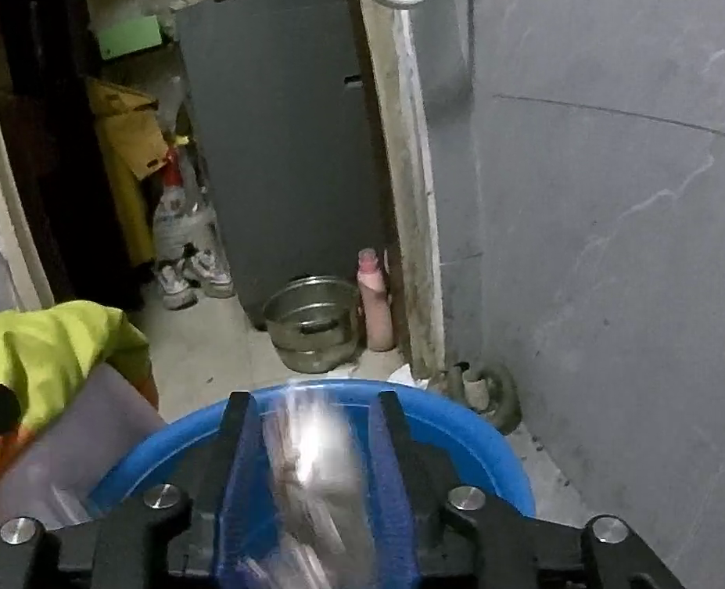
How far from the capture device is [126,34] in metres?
1.472

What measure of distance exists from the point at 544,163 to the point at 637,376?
307 mm

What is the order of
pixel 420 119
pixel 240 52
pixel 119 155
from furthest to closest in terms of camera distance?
pixel 119 155 → pixel 240 52 → pixel 420 119

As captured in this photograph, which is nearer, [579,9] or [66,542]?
[66,542]

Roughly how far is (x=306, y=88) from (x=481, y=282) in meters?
0.592

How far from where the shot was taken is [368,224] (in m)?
1.215

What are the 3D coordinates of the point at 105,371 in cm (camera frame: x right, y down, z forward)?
(-17.7, 5.5, 29.7)

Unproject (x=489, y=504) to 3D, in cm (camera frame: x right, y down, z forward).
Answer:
(2.4, 3.8, 7.9)

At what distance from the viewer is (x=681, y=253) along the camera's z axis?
0.407m

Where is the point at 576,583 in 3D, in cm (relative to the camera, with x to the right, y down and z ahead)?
(3.9, 5.1, 6.8)

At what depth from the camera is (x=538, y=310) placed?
73.4cm

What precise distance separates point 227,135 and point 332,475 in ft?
3.414

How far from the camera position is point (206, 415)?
13.56 inches

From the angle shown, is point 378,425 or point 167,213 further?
point 167,213

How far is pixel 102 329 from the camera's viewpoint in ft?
1.004

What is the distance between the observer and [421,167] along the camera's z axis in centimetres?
80.2

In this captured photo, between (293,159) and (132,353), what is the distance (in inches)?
32.63

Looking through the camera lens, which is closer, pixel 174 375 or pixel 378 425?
pixel 378 425

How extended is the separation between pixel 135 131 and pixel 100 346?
1457 millimetres

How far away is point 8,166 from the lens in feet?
2.116

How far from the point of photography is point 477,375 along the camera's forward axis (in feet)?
3.066

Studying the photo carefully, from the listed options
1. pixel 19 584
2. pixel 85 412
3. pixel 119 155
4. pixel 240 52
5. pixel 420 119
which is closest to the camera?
pixel 19 584

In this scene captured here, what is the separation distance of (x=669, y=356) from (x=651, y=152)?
21.6cm
